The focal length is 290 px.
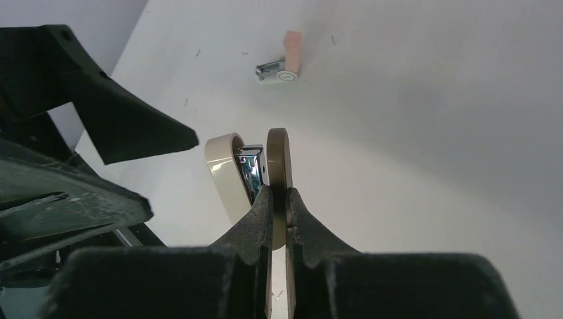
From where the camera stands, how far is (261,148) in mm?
144

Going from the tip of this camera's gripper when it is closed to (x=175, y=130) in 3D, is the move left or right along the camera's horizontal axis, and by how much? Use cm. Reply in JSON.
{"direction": "left", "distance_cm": 7.7}

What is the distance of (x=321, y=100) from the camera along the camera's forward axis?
1.118 feet

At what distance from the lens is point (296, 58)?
0.321m

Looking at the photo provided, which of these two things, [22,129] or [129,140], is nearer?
[22,129]

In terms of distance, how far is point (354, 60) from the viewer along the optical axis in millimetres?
332

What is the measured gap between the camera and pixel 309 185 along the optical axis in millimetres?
324

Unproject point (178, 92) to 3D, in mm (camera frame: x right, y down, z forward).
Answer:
(-176, -112, 473)

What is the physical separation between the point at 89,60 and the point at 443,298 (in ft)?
0.809

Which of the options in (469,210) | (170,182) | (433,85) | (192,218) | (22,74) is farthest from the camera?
(170,182)

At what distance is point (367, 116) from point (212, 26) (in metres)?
0.315

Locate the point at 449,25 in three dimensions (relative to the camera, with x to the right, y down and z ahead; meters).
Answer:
(0.169, -0.137, 0.289)

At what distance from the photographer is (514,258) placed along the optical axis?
224 millimetres

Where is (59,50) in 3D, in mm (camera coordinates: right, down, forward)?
(-148, -72, 185)

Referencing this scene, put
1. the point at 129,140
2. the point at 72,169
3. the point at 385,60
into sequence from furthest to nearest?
the point at 385,60 > the point at 129,140 > the point at 72,169

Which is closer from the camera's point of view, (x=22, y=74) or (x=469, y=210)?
(x=22, y=74)

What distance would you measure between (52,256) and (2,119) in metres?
0.287

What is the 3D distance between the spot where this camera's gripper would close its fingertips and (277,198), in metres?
0.027

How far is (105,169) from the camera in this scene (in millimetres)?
526

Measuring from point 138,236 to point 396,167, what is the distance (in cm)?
39.1

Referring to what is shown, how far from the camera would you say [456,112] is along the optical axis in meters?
0.268

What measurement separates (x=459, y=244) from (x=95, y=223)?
268 millimetres

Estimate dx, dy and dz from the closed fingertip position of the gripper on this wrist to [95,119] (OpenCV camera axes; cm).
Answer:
(-13.4, -4.6, 5.4)

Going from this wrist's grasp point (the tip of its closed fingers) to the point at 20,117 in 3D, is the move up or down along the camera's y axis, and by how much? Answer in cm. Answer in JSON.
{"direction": "up", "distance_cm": 4.2}

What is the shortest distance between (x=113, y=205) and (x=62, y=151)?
117mm

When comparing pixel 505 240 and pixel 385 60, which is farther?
pixel 385 60

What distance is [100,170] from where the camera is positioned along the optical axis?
53.3 cm
